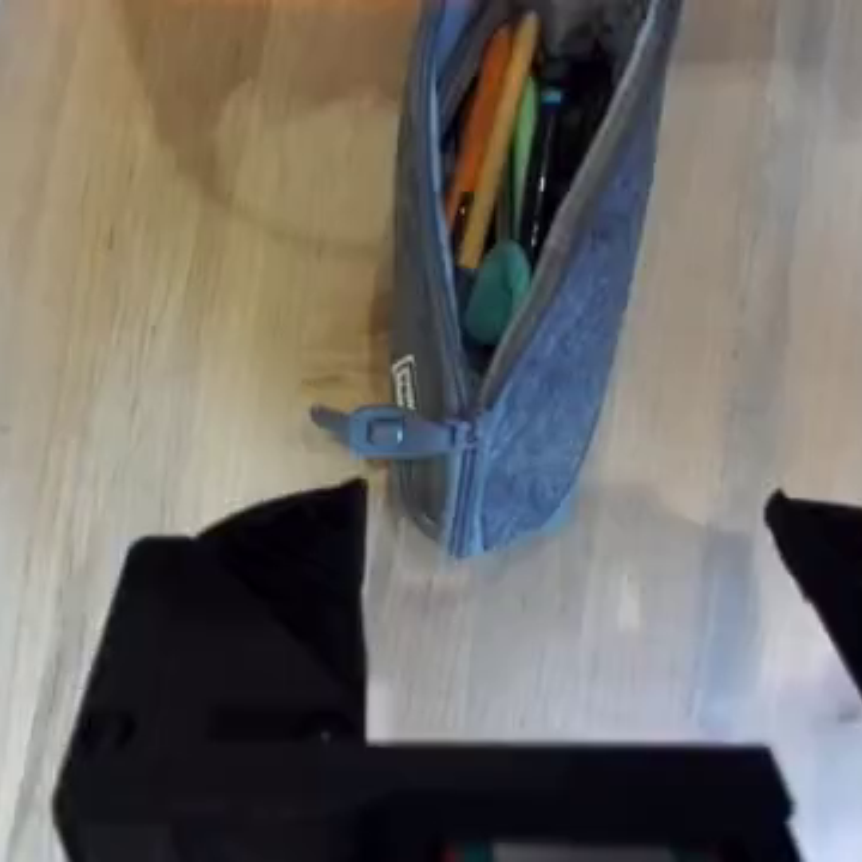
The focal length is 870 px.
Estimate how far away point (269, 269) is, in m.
0.40
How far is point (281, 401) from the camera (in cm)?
39.2
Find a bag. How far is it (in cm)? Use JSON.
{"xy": [482, 432], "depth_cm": 28.9}
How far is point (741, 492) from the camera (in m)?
0.37
